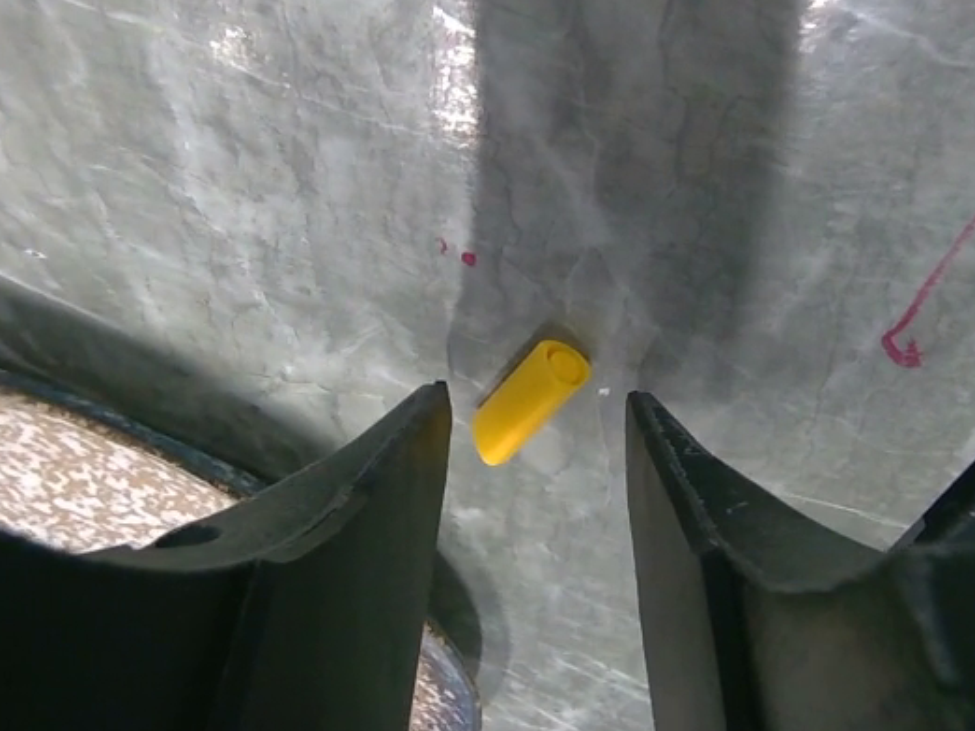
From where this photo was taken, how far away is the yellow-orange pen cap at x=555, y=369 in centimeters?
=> approximately 14.5 cm
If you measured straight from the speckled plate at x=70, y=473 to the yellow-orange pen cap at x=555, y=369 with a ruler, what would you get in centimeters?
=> approximately 13.8 cm
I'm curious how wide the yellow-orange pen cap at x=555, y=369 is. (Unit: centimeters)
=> approximately 1.2 cm
